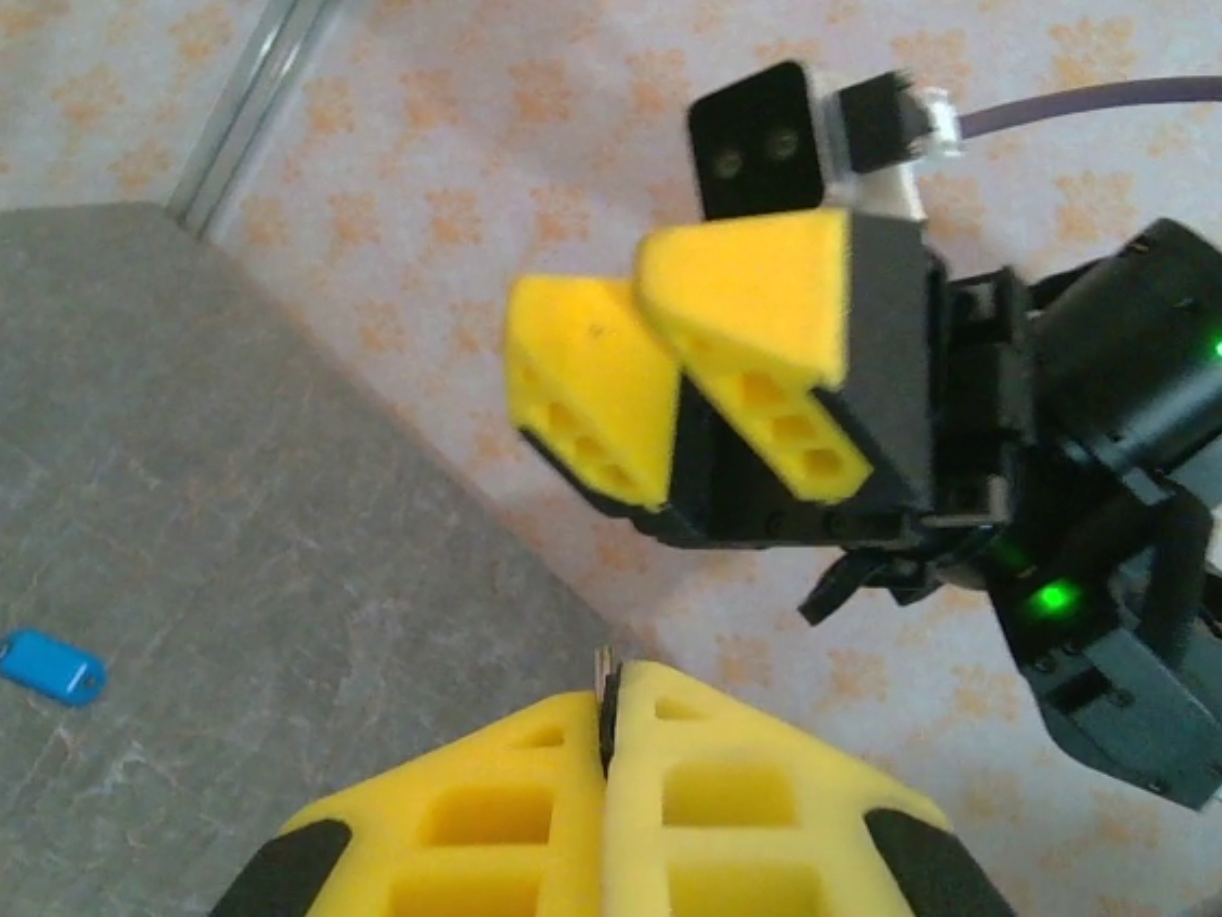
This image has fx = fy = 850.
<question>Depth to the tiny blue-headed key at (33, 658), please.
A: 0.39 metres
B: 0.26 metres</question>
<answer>A</answer>
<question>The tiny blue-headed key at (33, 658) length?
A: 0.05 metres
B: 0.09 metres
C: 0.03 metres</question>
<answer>A</answer>
